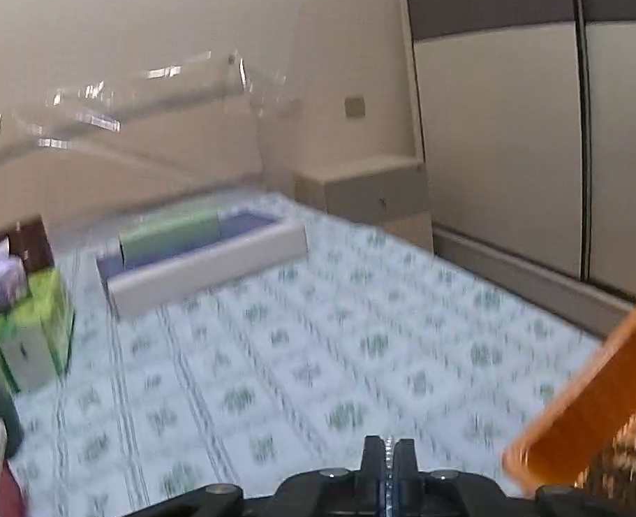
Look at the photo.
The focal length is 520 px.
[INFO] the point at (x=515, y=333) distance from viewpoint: 0.57m
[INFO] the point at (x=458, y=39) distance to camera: 1.74m
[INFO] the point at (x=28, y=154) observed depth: 1.56m
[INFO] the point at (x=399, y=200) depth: 1.85m
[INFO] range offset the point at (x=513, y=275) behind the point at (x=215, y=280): 0.90m
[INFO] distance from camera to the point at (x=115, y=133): 1.66m
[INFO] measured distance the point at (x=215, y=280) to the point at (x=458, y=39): 1.38m
